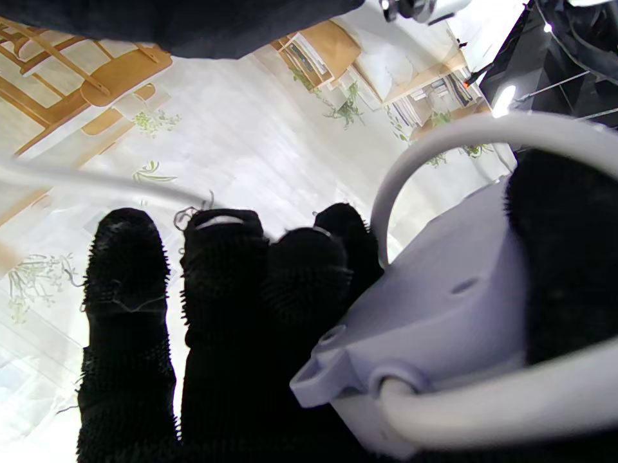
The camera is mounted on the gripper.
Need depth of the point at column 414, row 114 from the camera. The camera is 1.044 m from the point at column 414, row 114.
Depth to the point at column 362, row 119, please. Depth: 0.895 m.
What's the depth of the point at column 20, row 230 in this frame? I'd estimate 0.471 m.
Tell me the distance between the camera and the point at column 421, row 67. 1.099 m.
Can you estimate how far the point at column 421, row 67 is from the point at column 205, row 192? The distance is about 0.846 m.
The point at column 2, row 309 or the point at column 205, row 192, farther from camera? The point at column 205, row 192, I'd say.
